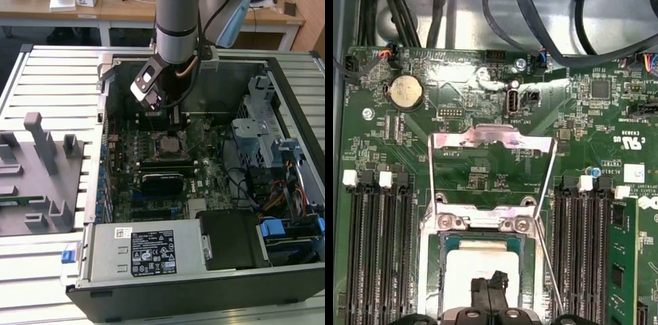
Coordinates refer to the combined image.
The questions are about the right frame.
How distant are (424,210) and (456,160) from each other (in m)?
0.036

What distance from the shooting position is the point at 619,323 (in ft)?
0.596

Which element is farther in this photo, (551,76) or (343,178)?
(551,76)

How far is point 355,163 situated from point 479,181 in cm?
7.8

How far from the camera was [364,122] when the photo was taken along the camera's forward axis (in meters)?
0.191

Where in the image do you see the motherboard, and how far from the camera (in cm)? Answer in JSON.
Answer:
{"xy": [375, 152], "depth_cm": 19.1}

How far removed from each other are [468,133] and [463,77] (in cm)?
6.7

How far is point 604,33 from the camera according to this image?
0.734ft

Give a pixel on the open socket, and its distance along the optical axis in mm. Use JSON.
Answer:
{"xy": [454, 221], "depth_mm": 189}

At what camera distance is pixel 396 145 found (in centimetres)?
19.3

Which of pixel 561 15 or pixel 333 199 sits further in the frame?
pixel 561 15

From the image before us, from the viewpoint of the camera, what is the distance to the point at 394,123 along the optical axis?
0.634 ft

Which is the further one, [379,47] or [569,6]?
[569,6]

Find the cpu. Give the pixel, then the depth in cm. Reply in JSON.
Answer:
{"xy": [463, 269], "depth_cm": 18.5}

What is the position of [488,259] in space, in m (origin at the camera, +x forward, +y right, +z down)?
(0.187, -0.004, 0.058)

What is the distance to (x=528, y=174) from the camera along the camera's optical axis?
200 millimetres

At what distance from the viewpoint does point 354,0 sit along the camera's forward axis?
0.661 ft

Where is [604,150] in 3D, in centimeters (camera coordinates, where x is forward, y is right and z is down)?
(20.6, 6.8, -0.8)

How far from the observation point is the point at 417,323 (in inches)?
3.90

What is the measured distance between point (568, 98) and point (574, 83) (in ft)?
0.035
